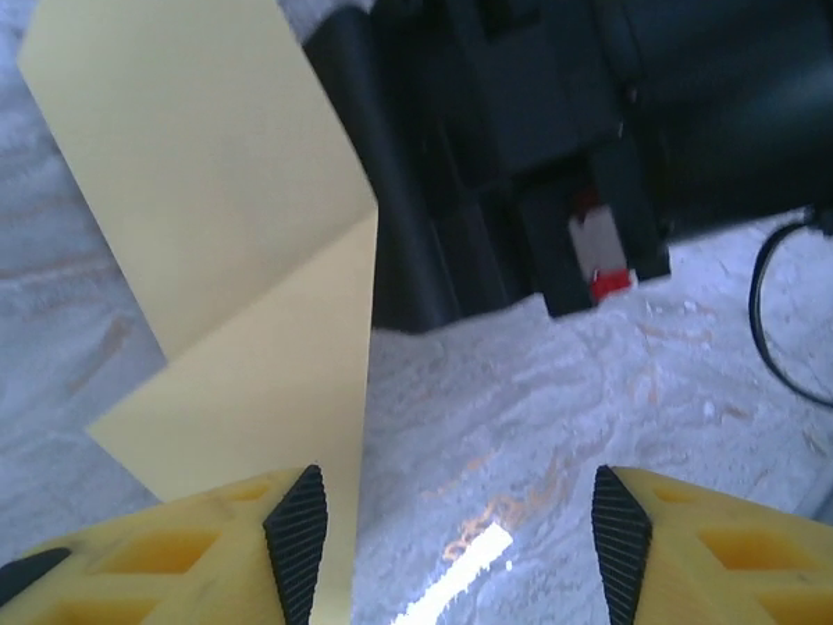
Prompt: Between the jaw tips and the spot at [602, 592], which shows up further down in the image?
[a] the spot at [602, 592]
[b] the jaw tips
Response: [a] the spot at [602, 592]

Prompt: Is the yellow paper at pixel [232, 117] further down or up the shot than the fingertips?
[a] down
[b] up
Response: [b] up

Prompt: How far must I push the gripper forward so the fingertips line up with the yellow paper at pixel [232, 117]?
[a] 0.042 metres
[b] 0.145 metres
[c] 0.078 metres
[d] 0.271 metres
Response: [a] 0.042 metres

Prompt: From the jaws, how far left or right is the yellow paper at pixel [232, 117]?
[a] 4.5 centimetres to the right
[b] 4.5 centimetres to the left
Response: [b] 4.5 centimetres to the left

